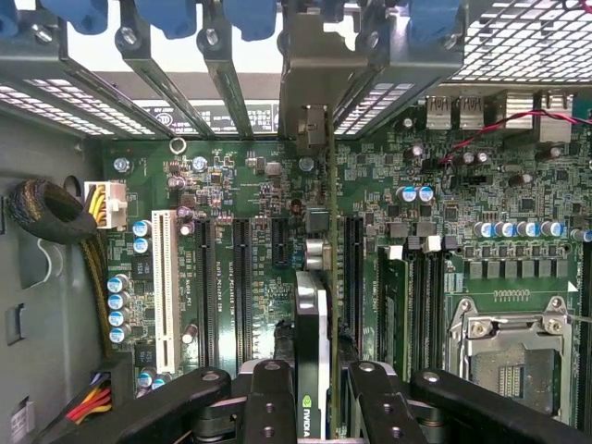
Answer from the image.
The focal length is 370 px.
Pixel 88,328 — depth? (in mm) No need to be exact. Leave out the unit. 191
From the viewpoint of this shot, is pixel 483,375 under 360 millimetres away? yes
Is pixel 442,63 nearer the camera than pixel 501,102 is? yes
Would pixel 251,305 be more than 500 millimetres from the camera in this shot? no
